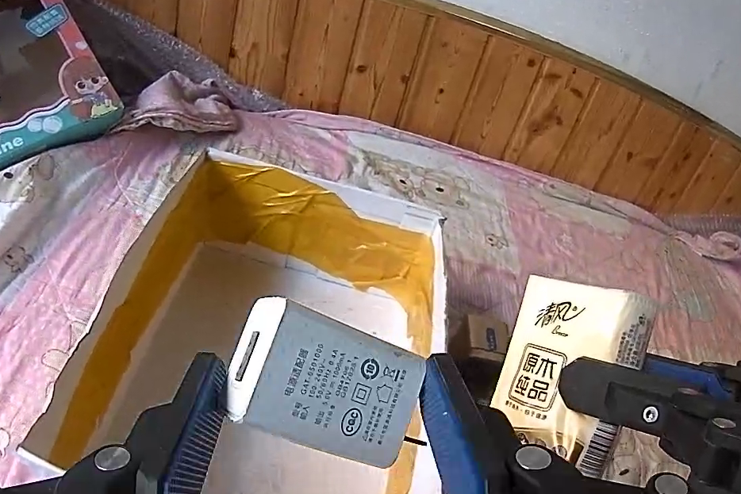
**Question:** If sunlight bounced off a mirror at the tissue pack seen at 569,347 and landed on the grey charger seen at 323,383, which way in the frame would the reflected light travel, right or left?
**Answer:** left

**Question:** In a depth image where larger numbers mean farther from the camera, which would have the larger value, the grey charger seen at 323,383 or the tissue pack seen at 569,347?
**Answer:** the tissue pack

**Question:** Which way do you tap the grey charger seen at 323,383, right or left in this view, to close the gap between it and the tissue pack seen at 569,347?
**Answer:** right

